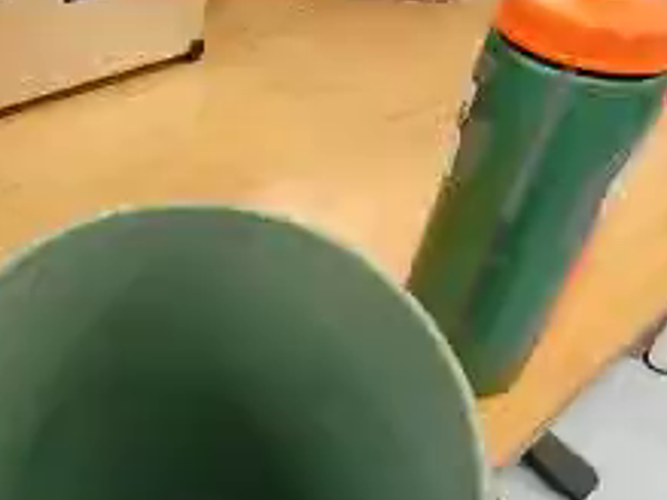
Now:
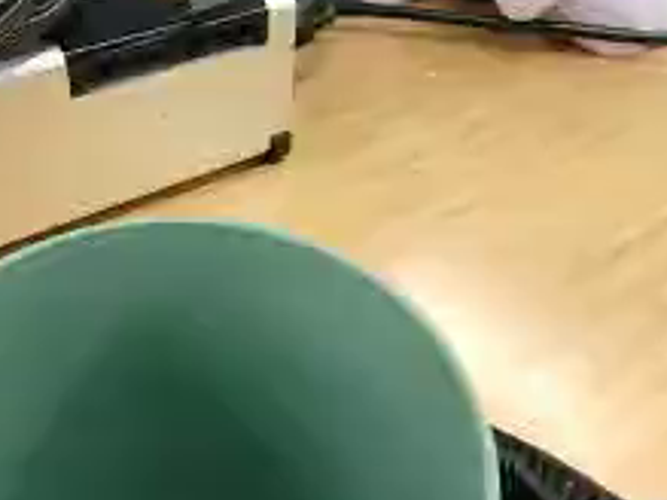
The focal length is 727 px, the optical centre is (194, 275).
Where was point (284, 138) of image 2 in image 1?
[199, 44]
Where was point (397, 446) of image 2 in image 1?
moved
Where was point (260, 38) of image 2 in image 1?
out of view
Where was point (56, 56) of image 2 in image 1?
out of view
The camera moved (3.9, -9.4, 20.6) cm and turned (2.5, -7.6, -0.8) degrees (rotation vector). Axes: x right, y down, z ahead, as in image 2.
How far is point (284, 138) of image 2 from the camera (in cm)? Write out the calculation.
Match in image 1: (199, 44)
Lens distortion: small
Corrected for the turn = (199, 44) rotated by (-2.5, 7.6, 0.8) degrees = (298, 77)
Shift in y = 77 - 138 = -61 px
Pixels from centre = 77 - 275 = -198 px
Depth = (focal length * move down - pixels from centre * move ahead) / shift = (727 * (-9.4) - (-198) * 20.6) / (-61) = (-6833.8 - (-4078.8)) / (-61) = -2755 / (-61) = 45.2 cm
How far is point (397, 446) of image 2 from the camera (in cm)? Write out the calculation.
Match in image 1: it moved, so can't triangulate
Depth by eye ≈ 12.9 cm
